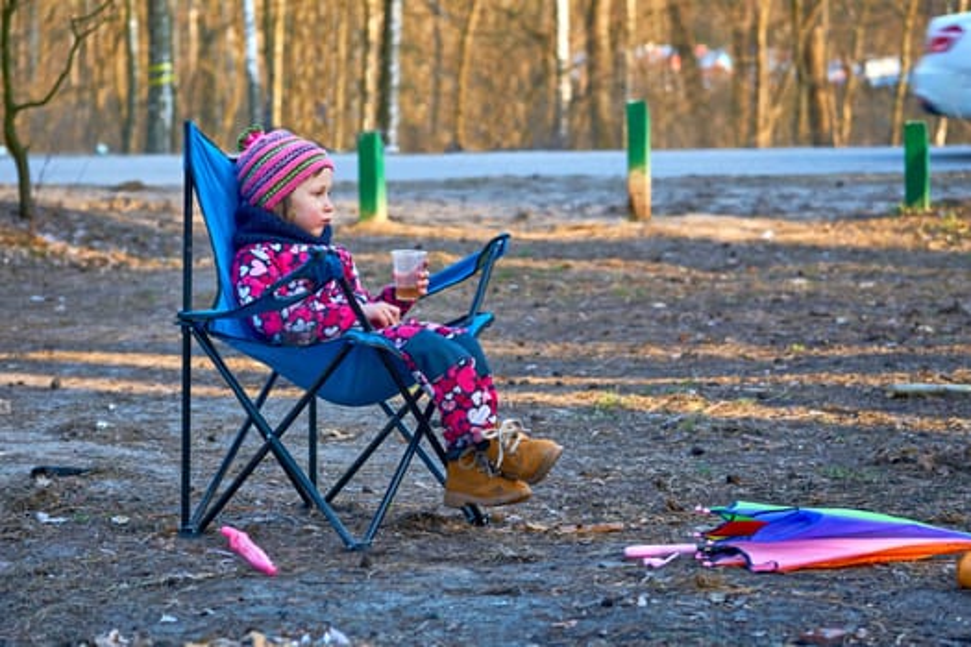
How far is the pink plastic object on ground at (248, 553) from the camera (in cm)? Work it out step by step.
Edge pixels: (222, 526), (272, 575)
Physical size ≈ 18.3 cm
Apparent size = √((272 − 222)² + (575 − 526)²) = 70 px
Focal length ≈ 1750 px
Distance from the camera = focal length × physical size / apparent size = 1750 × 18.3 / 70 = 457.5 cm
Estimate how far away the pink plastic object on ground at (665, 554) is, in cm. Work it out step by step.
Edge pixels: (623, 554), (697, 552)
Physical size ≈ 18.9 cm
Apparent size = √((697 − 623)² + (554 − 552)²) = 74 px
Distance from the camera = focal length × physical size / apparent size = 1750 × 18.9 / 74 = 447.0 cm
